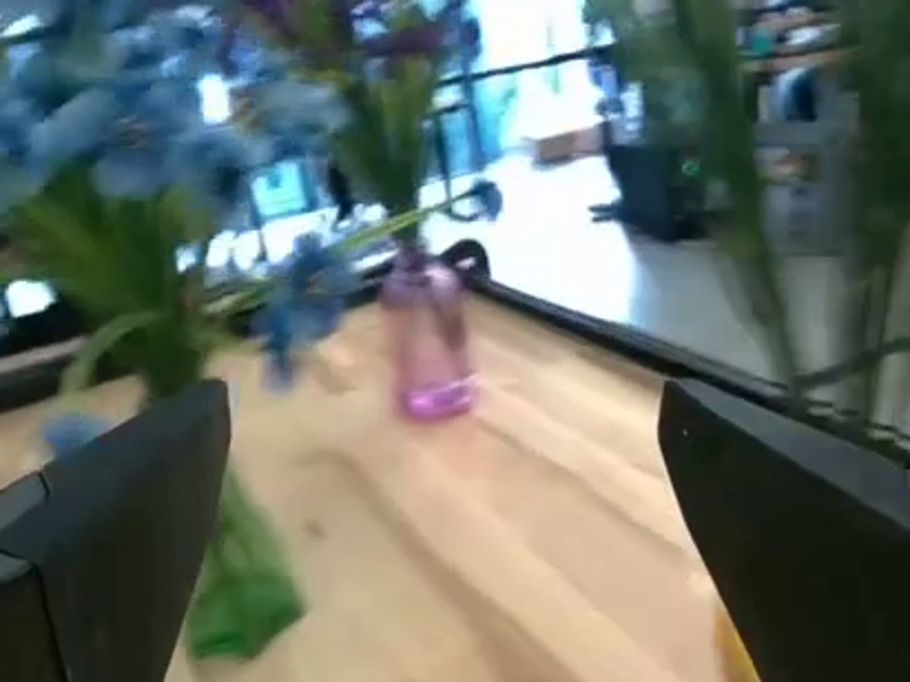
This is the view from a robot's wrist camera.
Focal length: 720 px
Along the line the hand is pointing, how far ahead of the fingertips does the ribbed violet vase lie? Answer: 0.383 metres
